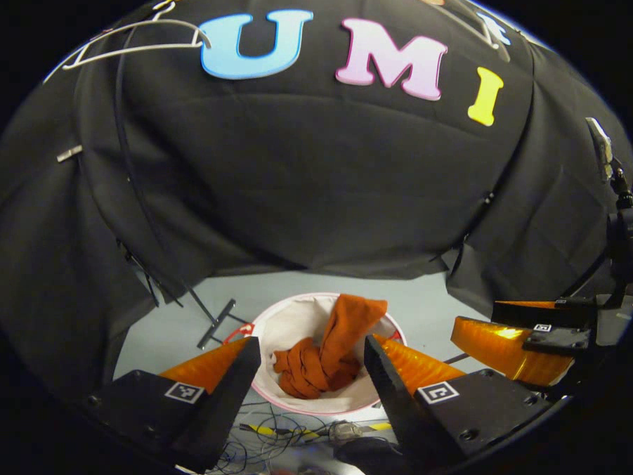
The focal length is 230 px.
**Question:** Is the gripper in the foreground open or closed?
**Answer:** The gripper is open, with its fingers spread apart.

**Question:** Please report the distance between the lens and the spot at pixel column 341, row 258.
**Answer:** 0.953 metres

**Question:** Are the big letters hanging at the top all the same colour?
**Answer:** No, they come in different colours, such as blue, pink and yellow.

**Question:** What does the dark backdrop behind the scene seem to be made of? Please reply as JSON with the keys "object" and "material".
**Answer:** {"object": "dark backdrop", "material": "fabric"}

